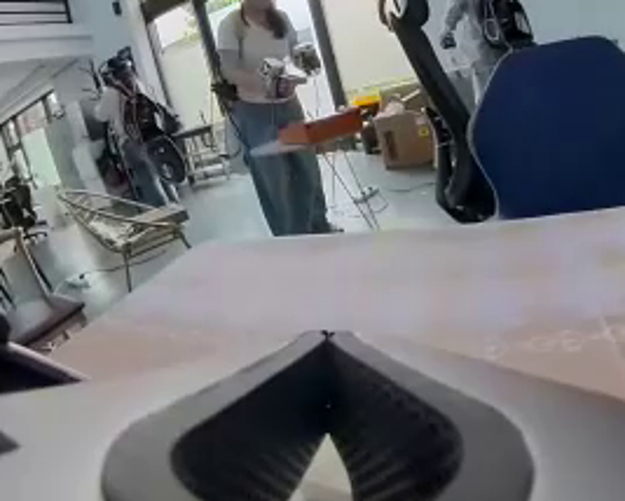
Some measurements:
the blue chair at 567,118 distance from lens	63 cm
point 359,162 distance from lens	330 cm
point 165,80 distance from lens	442 cm
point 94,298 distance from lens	225 cm
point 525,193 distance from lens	75 cm
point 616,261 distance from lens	24 cm
